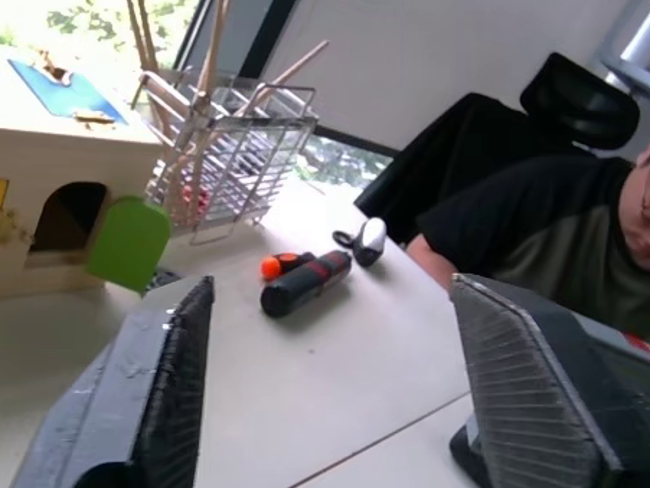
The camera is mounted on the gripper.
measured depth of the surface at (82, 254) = 0.381 meters
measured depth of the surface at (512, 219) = 0.937 meters
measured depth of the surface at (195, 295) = 0.086 meters
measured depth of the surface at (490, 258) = 0.941 meters
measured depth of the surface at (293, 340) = 0.483 meters
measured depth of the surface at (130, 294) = 0.428 meters
